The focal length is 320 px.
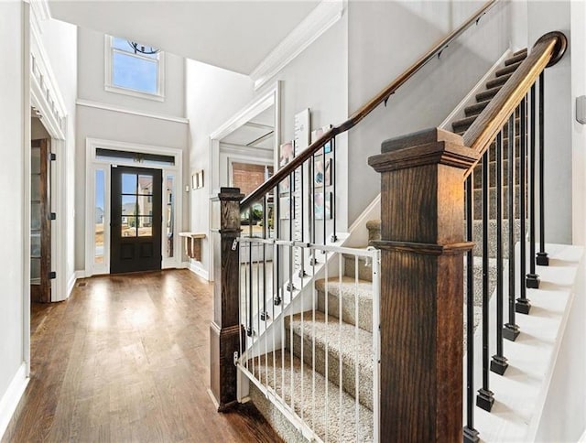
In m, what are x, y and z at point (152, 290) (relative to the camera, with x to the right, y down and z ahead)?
(-1.92, 0.95, 4.32)

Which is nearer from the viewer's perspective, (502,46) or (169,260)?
(502,46)

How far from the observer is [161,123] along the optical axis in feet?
19.9

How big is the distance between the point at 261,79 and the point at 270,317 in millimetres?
2605

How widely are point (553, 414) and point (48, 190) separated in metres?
4.72

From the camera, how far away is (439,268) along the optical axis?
25.0 inches

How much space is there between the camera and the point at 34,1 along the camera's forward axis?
211cm

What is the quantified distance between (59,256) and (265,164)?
3.75 m

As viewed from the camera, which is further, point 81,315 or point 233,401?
point 81,315

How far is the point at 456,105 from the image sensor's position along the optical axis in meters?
3.00

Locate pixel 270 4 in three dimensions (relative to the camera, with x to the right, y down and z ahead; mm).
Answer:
(-169, -1639, 2377)

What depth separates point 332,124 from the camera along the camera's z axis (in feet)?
8.05

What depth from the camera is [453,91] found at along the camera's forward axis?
2.98m

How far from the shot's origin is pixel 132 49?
602 centimetres

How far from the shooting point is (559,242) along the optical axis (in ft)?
4.24

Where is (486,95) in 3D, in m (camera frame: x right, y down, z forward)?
(1.80, -1.17, 2.93)

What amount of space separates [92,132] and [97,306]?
3331 mm

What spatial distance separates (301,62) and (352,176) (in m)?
1.23

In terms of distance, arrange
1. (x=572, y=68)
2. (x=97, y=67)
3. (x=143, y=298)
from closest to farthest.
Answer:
(x=572, y=68), (x=143, y=298), (x=97, y=67)

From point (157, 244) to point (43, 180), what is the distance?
2.46m

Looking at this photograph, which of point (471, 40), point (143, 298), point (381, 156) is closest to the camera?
point (381, 156)

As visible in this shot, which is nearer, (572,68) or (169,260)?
(572,68)

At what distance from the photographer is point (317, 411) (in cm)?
134
